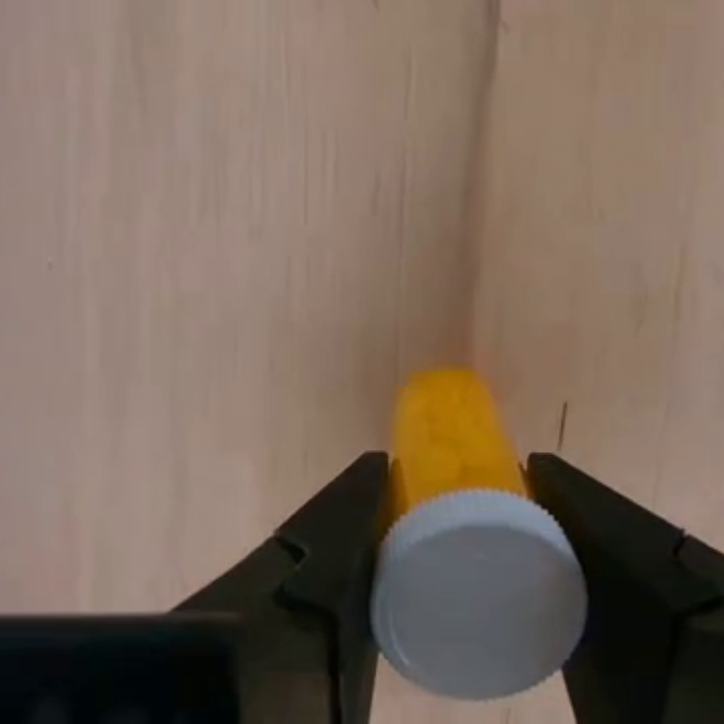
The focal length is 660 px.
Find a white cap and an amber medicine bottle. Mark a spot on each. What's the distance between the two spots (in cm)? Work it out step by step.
White cap: at (481, 600), depth: about 7.7 cm
Amber medicine bottle: at (439, 435), depth: about 10.5 cm
Difference across the image: about 1.7 cm
Depth difference = 10.5 - 7.7 = 2.8 cm
Distance = sqrt(difference across the image^2 + depth difference^2) = sqrt(1.7^2 + 2.8^2) = 3.3 cm
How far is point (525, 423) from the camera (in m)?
0.14
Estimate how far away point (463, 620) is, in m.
0.08
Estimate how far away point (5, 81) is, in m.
0.14
